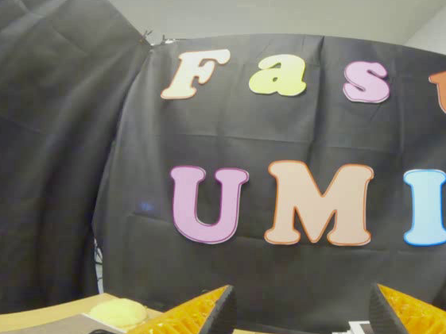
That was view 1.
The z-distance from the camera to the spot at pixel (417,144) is 77 cm.
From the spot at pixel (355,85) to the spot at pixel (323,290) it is 92 cm.
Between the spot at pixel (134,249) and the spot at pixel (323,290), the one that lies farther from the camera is the spot at pixel (134,249).
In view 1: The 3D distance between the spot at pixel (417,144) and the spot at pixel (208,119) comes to 83 cm.
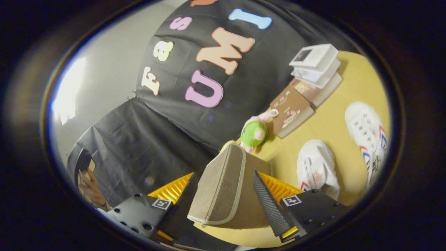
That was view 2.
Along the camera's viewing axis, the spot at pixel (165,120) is 104 cm out.
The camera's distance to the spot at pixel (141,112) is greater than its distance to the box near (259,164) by 66 cm.
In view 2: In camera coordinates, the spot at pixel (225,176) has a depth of 23 cm.
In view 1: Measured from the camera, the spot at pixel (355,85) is 92 cm away.
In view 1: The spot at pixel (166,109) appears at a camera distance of 114 cm.
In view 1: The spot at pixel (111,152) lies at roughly 111 cm from the camera.
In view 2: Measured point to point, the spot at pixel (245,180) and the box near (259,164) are 9 cm apart.
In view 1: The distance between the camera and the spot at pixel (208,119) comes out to 107 cm.
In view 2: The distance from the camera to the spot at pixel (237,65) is 66 cm.
